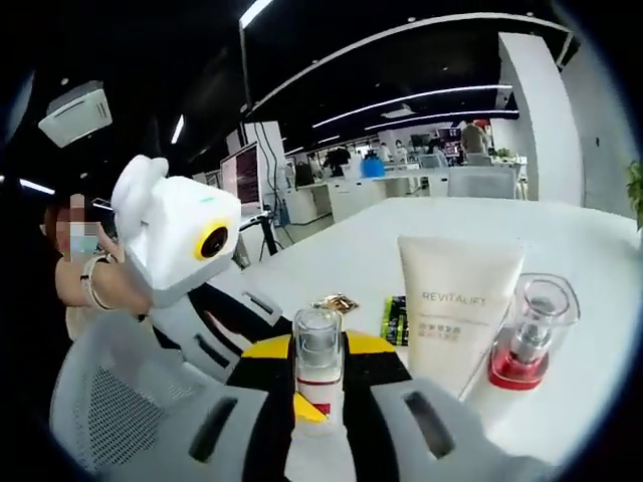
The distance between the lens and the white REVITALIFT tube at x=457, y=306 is 7.8 cm.
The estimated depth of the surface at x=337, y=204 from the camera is 313.5 cm.
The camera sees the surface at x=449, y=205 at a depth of 78.9 cm.
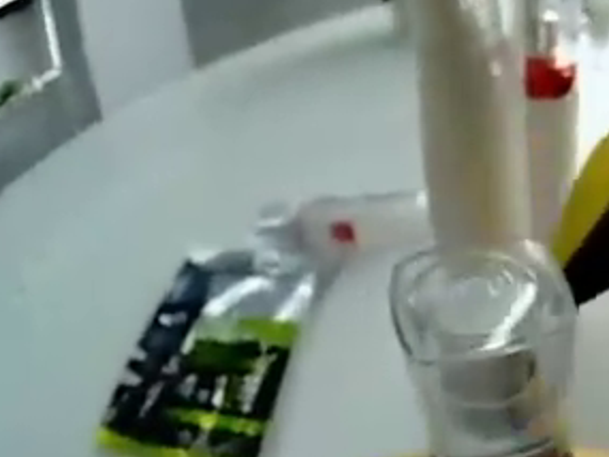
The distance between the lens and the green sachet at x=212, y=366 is 24.1 cm.
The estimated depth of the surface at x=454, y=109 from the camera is 10.0 cm.
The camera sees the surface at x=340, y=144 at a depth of 44.9 cm.
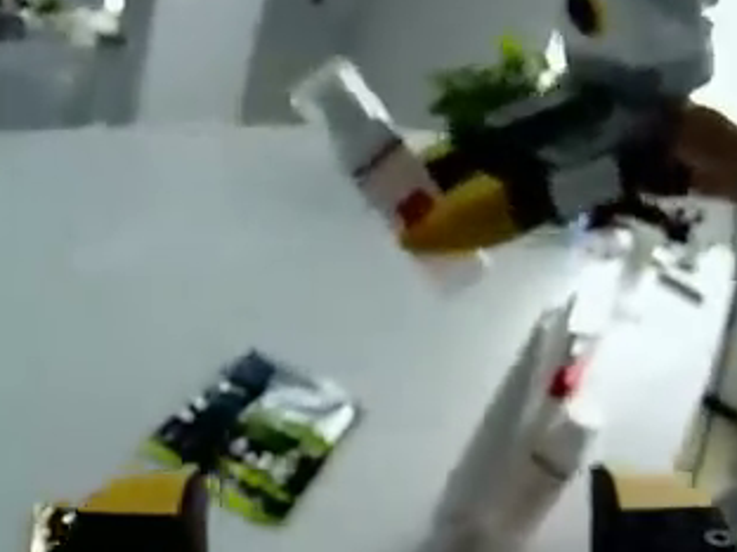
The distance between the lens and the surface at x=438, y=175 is 23.9 cm.
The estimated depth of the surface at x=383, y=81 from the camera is 277.7 cm.
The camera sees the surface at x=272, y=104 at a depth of 319.2 cm.
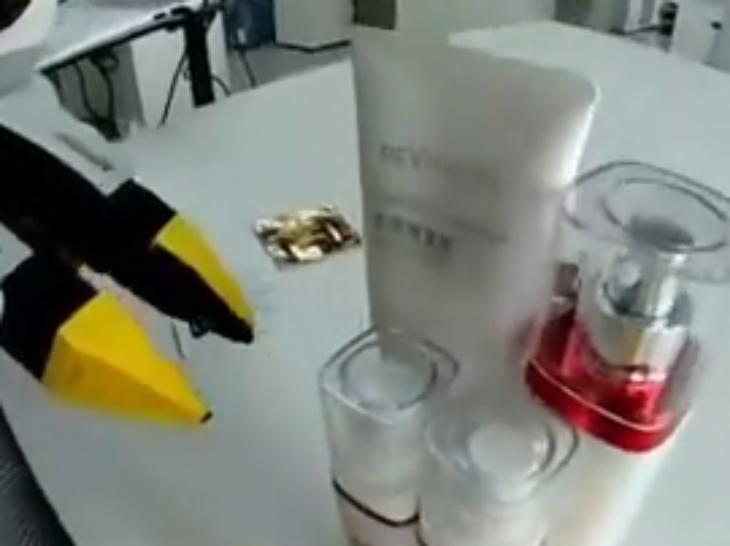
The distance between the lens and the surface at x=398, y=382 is 12.6 cm.
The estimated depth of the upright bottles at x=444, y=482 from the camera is 11.2 cm.
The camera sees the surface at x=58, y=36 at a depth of 60.9 cm.
